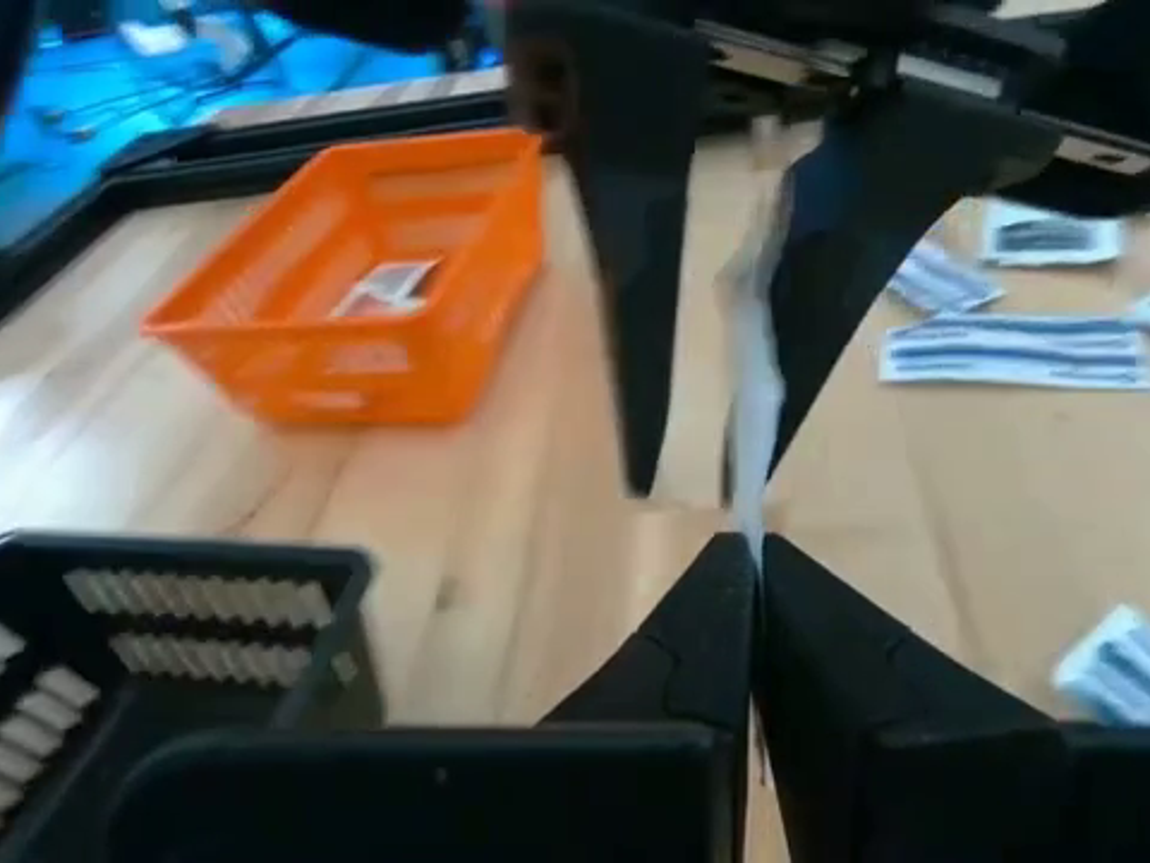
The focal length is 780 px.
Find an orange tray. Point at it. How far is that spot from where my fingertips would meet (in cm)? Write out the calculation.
Where the fingertips would meet: at (752, 574), depth ≈ 11.0 cm
Orange tray: at (422, 200), depth ≈ 38.3 cm
Forward = object depth − fingertip depth = 38.3 − 11.0 = 27.3 cm
Right of the fingertips ≈ -13.8 cm
Down from the fingertips ≈ -13.7 cm
Total distance = √(forward² + right² + down²) = √(27.3² + (-13.8)² + (-13.7)²) = 33.5 cm
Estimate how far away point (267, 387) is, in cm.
29.2
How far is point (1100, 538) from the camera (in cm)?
22.0
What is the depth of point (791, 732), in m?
0.08
